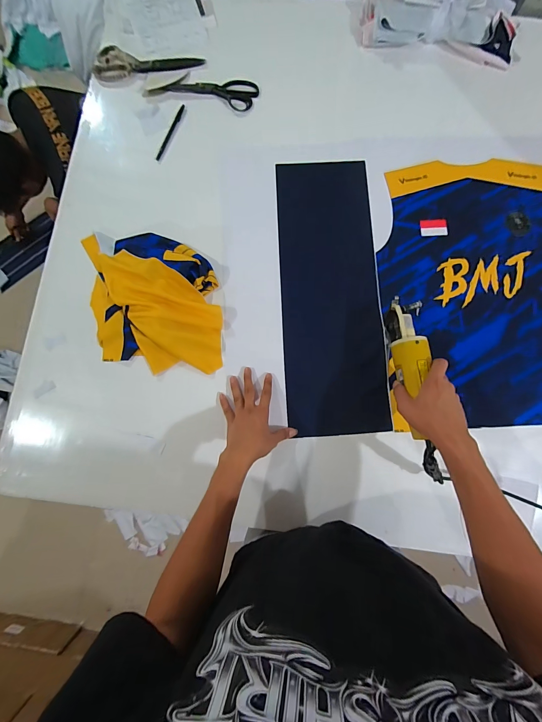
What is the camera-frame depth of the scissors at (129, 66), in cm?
68.9
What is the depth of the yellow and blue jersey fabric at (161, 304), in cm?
58.7
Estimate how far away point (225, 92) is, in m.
0.675
